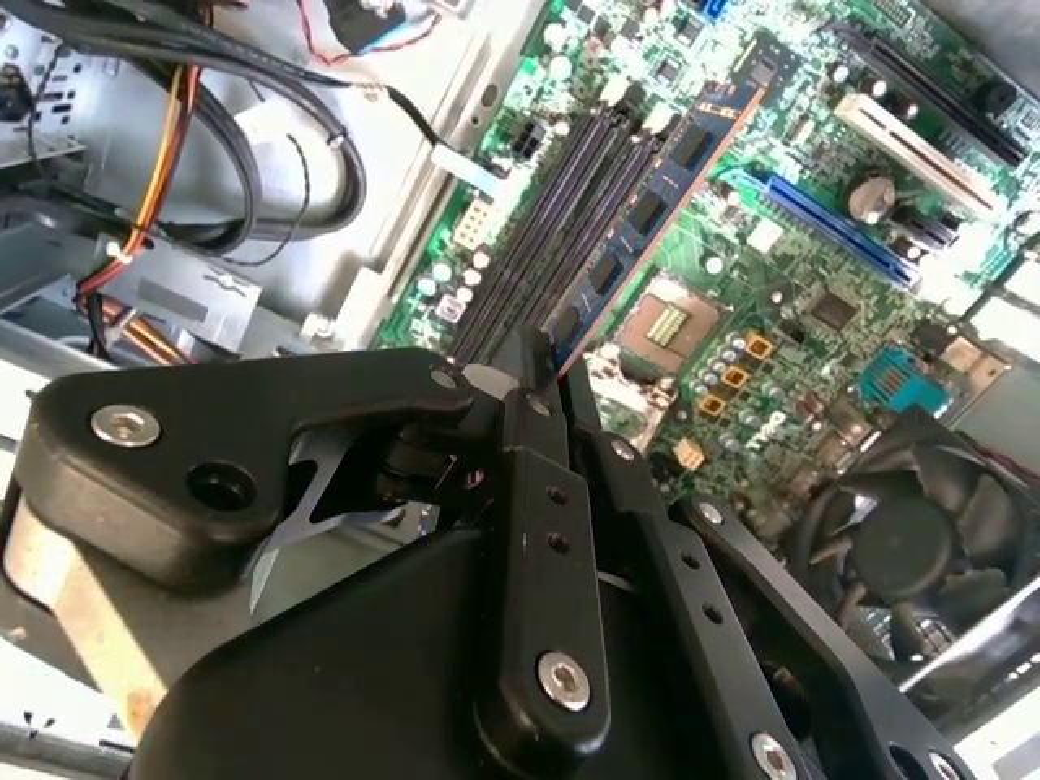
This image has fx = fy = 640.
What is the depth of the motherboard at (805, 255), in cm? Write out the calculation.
Physical size ≈ 25.1 cm
Edges: (504, 100), (1010, 360)
Size in pixels = √((1010 − 504)² + (360 − 100)²) = 569 px
Depth = focal length × physical size / size in pixels = 640 × 25.1 / 569 = 28.2 cm
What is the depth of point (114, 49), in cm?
21.3
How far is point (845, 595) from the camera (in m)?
0.270
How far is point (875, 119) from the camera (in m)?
0.256
